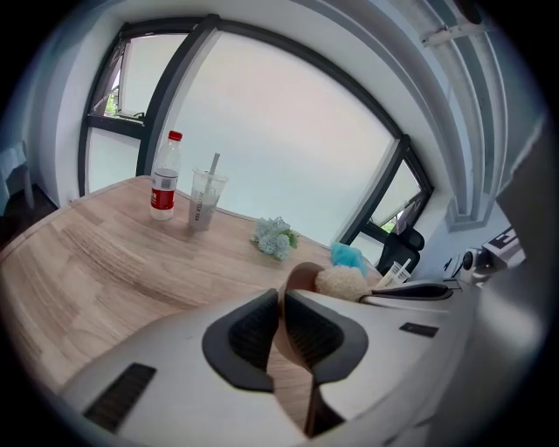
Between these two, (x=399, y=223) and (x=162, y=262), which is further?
(x=399, y=223)

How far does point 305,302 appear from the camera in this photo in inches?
2.95

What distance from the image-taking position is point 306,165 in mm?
825

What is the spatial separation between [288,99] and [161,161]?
2.574 ft

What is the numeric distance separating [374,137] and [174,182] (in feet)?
4.127

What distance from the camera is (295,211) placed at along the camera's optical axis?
0.968 metres

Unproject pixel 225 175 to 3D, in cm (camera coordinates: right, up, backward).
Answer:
(-32.9, 28.3, -76.7)

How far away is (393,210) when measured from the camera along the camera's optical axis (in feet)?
4.462

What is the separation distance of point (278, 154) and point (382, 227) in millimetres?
1671

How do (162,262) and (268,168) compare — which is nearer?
(162,262)

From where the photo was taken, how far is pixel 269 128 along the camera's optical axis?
685mm

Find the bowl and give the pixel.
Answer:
[297, 278]

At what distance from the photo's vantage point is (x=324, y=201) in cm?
96.8

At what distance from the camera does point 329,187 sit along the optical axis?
3.029 feet

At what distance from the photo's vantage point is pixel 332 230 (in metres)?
1.113

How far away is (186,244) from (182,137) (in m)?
0.748

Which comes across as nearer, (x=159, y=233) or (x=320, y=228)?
(x=159, y=233)

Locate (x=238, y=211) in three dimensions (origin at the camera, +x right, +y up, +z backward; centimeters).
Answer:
(-28.0, 5.9, -88.9)
